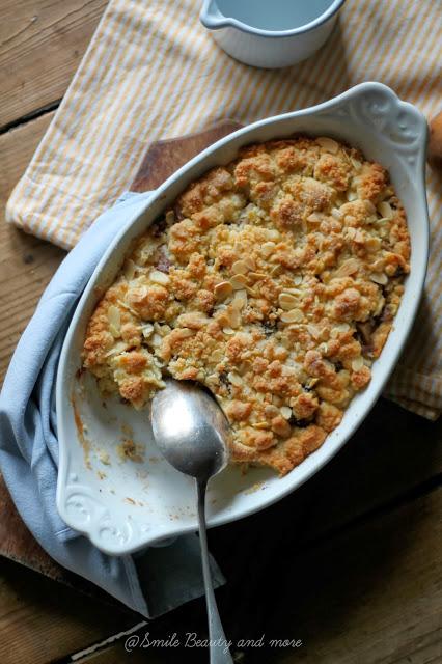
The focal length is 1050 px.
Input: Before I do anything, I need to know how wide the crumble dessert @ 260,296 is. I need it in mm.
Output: 159 millimeters
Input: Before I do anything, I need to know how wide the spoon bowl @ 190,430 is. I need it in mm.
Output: 44 millimeters
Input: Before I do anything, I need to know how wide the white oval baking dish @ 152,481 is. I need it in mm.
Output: 184 millimeters
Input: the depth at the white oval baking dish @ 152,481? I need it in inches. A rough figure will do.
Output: 27 inches
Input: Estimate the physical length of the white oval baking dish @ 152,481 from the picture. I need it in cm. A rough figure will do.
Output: 33 centimeters
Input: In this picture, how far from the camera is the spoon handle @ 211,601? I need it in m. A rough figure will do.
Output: 0.65 meters
